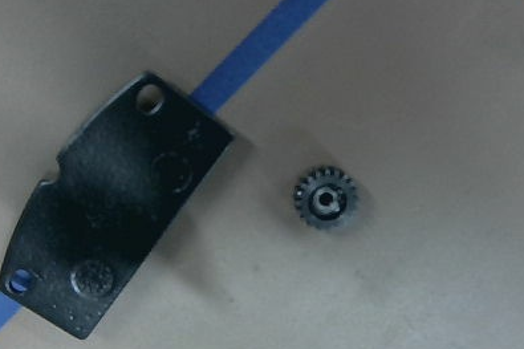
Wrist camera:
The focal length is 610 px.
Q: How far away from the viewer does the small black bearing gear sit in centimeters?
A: About 21.6 centimeters.
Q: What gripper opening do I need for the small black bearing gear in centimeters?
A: About 2.2 centimeters.
